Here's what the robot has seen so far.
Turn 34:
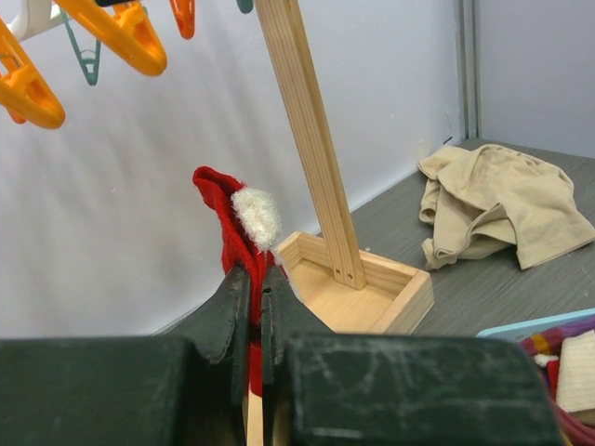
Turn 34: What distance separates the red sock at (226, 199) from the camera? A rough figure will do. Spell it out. fourteen centimetres
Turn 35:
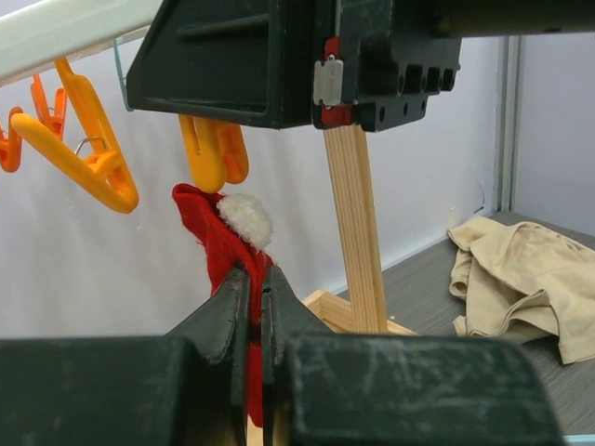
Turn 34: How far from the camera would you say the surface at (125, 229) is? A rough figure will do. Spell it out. fifty-seven centimetres
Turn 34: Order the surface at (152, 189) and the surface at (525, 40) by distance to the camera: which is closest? the surface at (152, 189)
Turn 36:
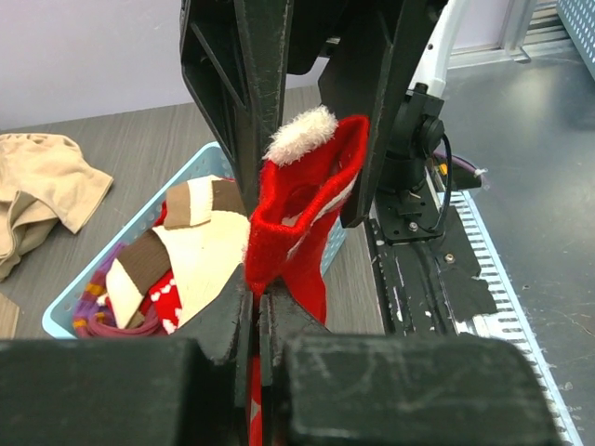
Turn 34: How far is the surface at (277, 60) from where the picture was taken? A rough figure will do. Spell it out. forty-three centimetres
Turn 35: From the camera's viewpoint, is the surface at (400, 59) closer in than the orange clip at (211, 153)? yes
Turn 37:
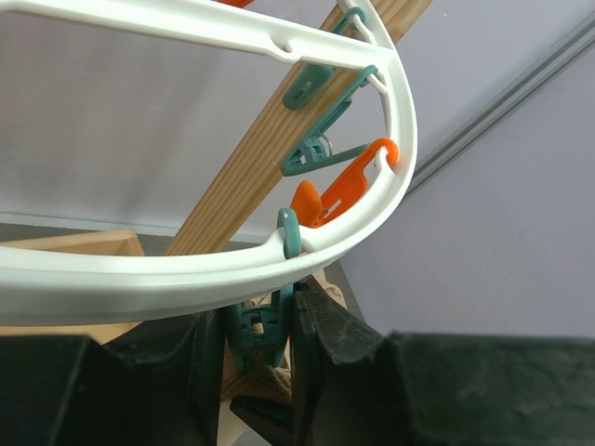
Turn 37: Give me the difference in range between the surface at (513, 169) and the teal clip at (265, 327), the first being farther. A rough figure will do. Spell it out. fifty-six centimetres
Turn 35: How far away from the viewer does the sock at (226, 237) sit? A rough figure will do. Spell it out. thirteen centimetres
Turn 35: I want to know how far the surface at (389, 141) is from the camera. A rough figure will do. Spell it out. seventy centimetres
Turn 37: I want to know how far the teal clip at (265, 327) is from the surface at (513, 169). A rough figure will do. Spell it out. sixty-eight centimetres
